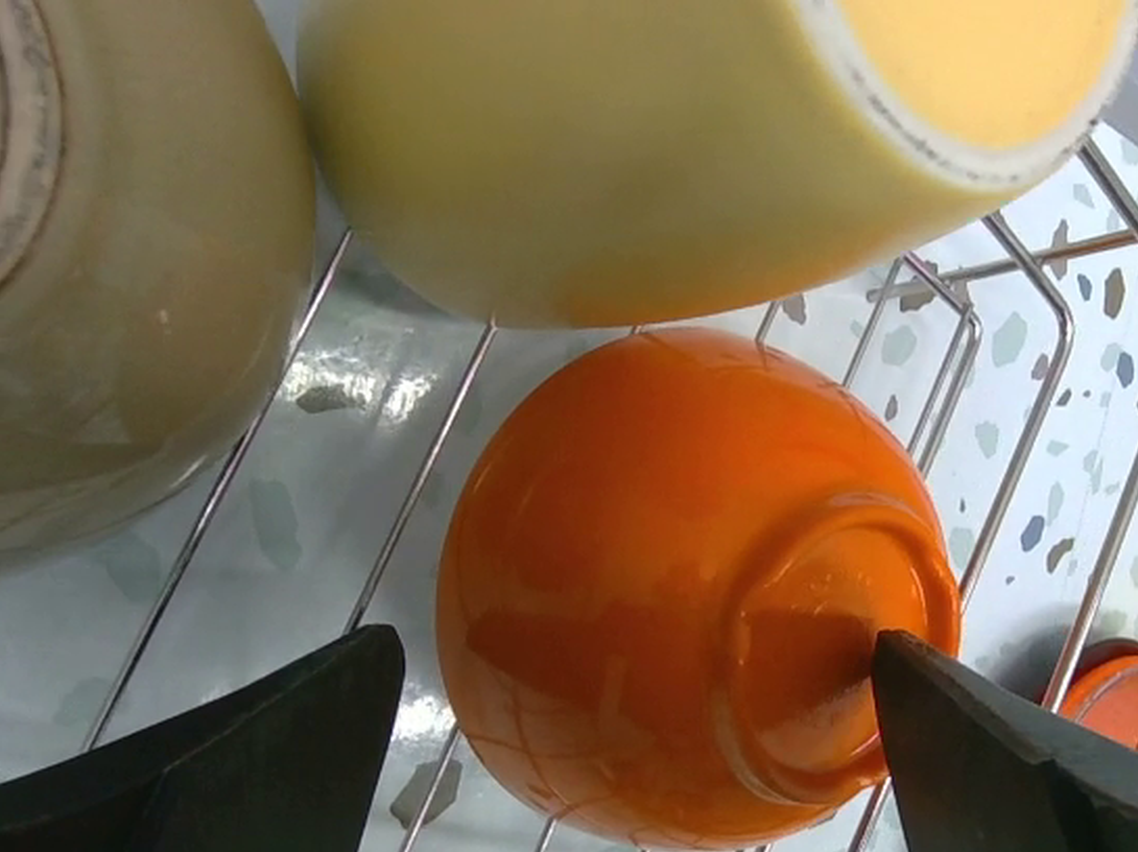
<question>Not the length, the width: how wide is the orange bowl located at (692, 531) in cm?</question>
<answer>8.3 centimeters.</answer>
